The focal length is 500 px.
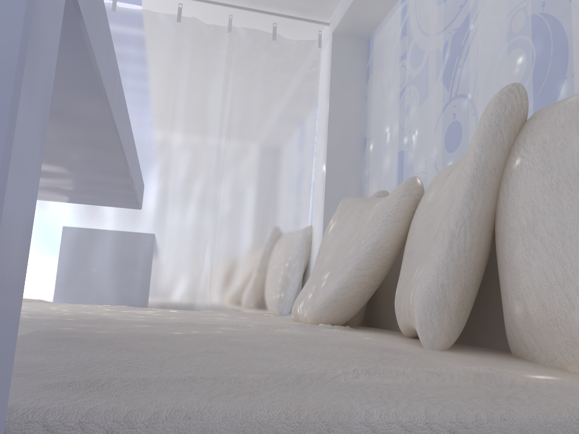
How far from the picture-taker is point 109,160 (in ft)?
2.67

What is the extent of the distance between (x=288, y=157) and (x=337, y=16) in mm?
772

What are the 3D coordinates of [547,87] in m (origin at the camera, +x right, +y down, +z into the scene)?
(0.68, -0.34, 1.32)

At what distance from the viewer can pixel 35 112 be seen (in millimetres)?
292

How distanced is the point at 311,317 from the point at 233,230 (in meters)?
1.09

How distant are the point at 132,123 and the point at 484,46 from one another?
5.25ft

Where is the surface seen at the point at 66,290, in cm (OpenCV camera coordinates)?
(-99, 33, 222)

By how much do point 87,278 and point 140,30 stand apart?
48.6 inches

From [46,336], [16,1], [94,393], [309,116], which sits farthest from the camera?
[309,116]

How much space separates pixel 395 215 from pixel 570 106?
606 mm

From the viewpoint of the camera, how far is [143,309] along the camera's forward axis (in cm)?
190

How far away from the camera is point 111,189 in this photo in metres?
1.05

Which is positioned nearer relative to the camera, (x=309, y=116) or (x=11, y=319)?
(x=11, y=319)

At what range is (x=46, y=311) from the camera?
1.40 m

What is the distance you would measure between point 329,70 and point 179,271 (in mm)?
1297

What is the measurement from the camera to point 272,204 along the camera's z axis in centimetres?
252

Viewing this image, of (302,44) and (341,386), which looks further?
(302,44)

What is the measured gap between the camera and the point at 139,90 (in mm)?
2443

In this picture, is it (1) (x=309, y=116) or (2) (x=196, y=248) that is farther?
(1) (x=309, y=116)

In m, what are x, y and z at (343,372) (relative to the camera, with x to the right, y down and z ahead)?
(0.06, 0.16, 0.52)

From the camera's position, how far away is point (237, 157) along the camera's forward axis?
2.51 m

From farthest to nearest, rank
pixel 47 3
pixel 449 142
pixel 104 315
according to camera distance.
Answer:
pixel 449 142
pixel 104 315
pixel 47 3

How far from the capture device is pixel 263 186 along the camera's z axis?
252 cm
